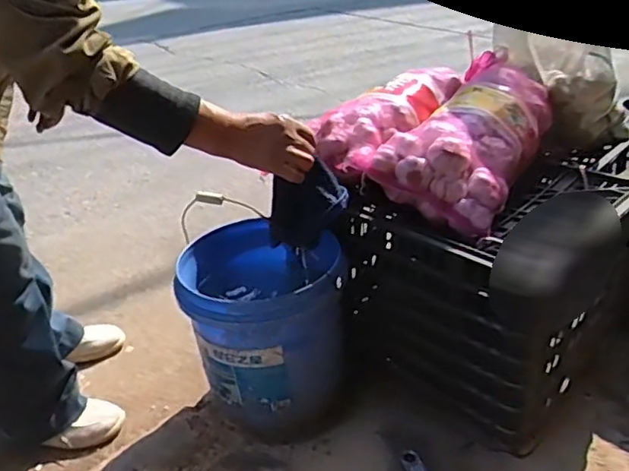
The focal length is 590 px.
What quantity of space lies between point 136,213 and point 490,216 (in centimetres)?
163.6

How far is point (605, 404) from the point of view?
1001mm

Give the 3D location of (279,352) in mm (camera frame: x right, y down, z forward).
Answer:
(-52, 174, 874)

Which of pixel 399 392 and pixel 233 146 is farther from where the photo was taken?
pixel 399 392

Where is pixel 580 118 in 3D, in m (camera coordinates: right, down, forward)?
(0.512, -0.224, 1.138)

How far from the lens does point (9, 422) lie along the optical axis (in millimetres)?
1129

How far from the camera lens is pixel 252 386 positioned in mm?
908

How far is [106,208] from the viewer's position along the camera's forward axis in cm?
228.2

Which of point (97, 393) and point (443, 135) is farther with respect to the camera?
point (97, 393)

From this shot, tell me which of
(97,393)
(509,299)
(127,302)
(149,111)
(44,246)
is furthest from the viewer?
(44,246)

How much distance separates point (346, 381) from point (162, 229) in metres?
1.242

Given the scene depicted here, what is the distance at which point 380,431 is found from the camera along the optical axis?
37.03 inches

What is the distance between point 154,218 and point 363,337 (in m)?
1.366

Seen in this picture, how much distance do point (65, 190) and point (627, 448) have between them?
2236 millimetres

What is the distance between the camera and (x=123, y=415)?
1.242 meters

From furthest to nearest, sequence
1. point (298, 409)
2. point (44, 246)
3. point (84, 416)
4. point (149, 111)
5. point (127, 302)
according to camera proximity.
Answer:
point (44, 246), point (127, 302), point (84, 416), point (298, 409), point (149, 111)

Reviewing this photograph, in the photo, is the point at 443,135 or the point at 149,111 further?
the point at 443,135

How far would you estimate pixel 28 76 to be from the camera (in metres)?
0.640

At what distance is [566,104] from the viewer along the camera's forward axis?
112.2 centimetres

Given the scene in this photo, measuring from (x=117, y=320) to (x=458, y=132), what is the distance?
3.601 ft

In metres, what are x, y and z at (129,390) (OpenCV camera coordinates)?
(-0.417, 0.351, 1.337)

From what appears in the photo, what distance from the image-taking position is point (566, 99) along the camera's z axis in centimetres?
111.6

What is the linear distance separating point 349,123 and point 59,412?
808 millimetres
